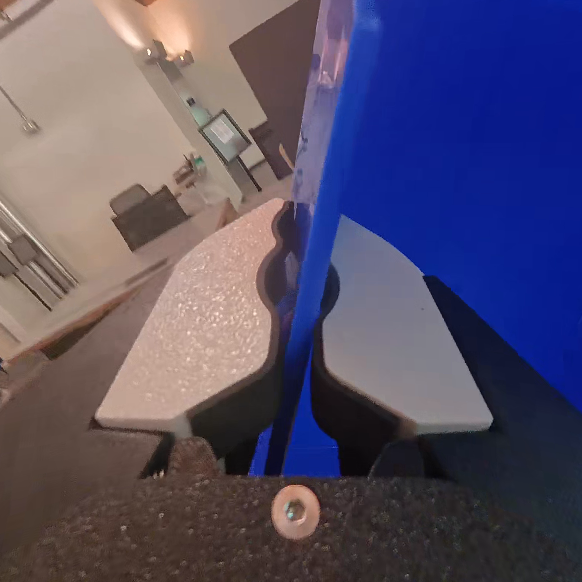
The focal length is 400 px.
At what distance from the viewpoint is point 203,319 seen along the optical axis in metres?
0.083

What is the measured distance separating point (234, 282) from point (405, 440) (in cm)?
4.8

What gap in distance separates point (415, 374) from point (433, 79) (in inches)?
5.33

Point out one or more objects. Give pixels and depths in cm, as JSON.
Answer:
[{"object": "blue bin", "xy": [549, 172], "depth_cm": 17.9}]

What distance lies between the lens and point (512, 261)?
0.674 feet

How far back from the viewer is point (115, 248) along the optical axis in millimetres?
5009

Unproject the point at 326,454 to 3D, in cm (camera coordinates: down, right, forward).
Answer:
(8.9, 2.0, 24.3)

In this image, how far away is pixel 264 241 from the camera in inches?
4.08

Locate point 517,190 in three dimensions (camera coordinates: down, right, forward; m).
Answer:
(-0.050, 0.108, 0.184)

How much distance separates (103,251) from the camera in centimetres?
501.9

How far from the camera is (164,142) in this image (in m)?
4.393

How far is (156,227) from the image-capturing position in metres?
2.668

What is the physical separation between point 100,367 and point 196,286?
25 mm

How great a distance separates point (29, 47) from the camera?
3899 mm
